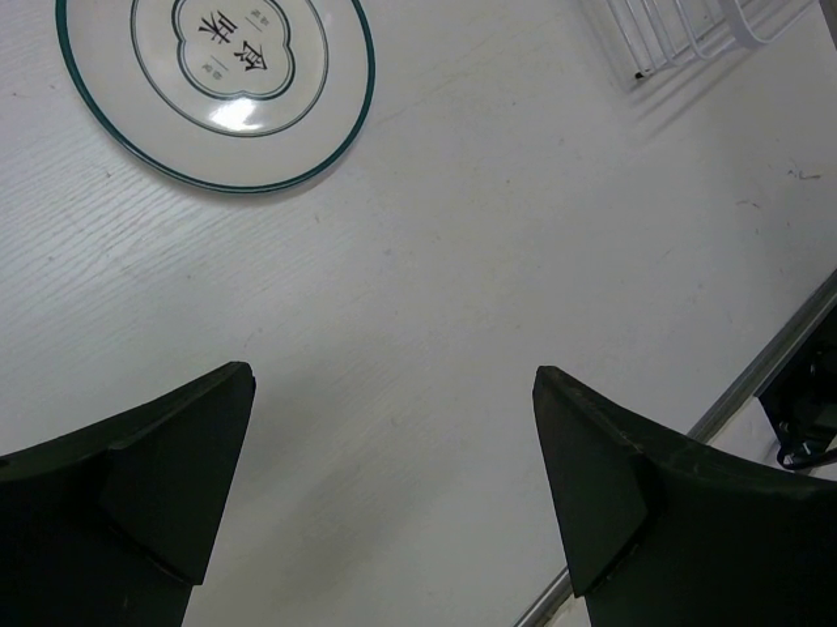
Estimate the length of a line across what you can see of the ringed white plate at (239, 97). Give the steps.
Actual size ≈ 17.2 cm
Edge pixels: (83, 96), (370, 96)
Size in the image = 370 − 83 = 287 px
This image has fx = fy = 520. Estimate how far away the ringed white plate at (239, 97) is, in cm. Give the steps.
Distance = focal length × actual size / size in the image = 520 × 17.2 / 287 = 31.2 cm
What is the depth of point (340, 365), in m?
0.35
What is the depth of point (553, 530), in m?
0.42
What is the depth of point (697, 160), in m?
0.48
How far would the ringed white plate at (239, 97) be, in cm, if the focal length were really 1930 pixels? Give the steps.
Distance = focal length × actual size / size in the image = 1930 × 17.2 / 287 = 115.7 cm
